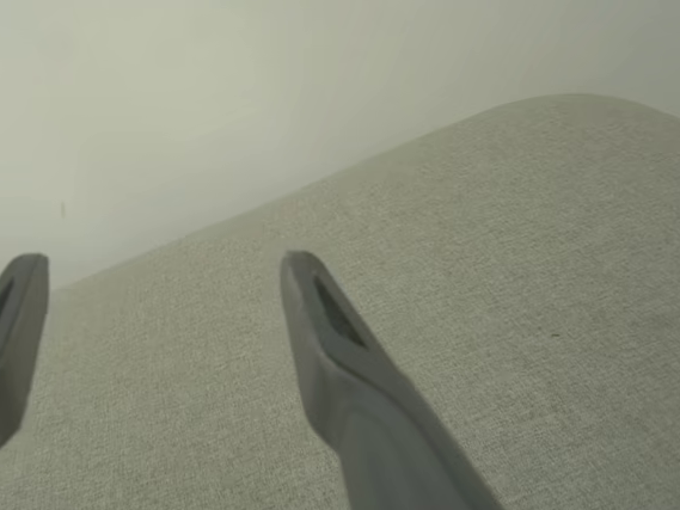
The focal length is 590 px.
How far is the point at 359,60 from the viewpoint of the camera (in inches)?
21.59

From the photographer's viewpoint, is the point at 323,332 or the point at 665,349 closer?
the point at 323,332

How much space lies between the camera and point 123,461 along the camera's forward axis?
0.279m

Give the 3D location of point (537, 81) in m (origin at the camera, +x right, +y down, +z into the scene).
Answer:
(0.184, -0.167, 0.612)

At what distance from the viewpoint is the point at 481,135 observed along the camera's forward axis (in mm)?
456

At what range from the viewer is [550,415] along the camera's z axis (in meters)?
0.264

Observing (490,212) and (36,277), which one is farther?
(490,212)

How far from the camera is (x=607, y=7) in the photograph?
59.1cm

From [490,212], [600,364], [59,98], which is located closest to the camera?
[600,364]

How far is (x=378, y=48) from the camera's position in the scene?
0.547m

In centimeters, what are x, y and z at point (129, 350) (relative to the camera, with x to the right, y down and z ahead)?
(-12.6, 6.0, 34.4)

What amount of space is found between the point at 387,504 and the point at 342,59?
1.679ft

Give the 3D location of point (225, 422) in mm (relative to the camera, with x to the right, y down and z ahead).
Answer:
(-55, 81, 287)

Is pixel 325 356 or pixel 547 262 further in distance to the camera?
pixel 547 262

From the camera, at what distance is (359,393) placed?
0.278 feet

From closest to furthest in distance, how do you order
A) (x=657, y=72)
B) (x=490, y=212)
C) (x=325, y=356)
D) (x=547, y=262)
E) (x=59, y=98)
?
(x=325, y=356)
(x=547, y=262)
(x=490, y=212)
(x=59, y=98)
(x=657, y=72)

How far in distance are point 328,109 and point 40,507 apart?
0.418m

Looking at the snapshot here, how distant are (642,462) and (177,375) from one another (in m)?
0.205

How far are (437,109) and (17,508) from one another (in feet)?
1.613

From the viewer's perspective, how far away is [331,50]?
0.535 meters

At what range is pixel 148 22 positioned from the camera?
0.470m

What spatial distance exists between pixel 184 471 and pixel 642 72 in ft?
1.917

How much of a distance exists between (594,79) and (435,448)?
2.056 ft
